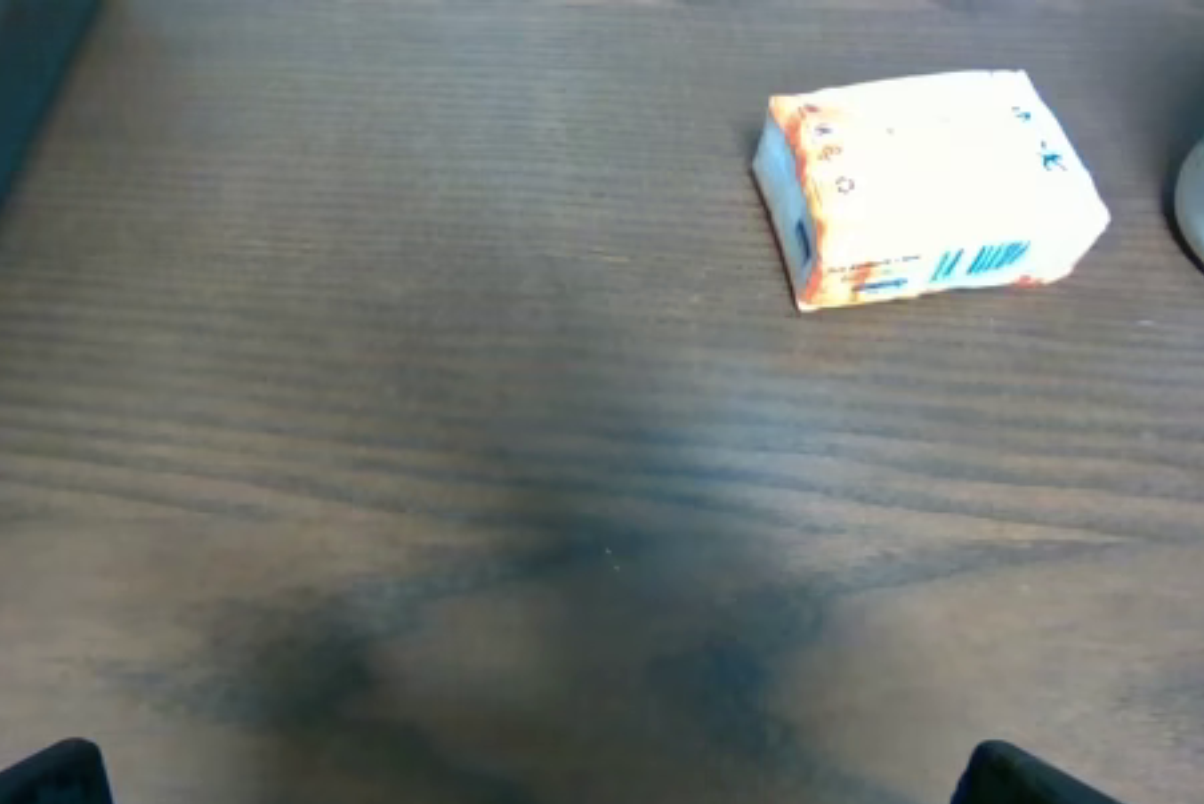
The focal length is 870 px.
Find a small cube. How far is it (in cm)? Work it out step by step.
Position in the image: (925, 177)
Endpoints: (768, 204), (1084, 168)
Size in the image = sqrt((1084 - 768)^2 + (204 - 168)^2) = 318 px
Real size: about 7.6 cm
Distance from the camera = focal length * real size / size in the image = 870 * 7.6 / 318 = 20.8 cm
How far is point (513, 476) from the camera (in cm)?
20.8
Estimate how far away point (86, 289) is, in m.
0.230
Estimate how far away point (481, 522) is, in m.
0.204
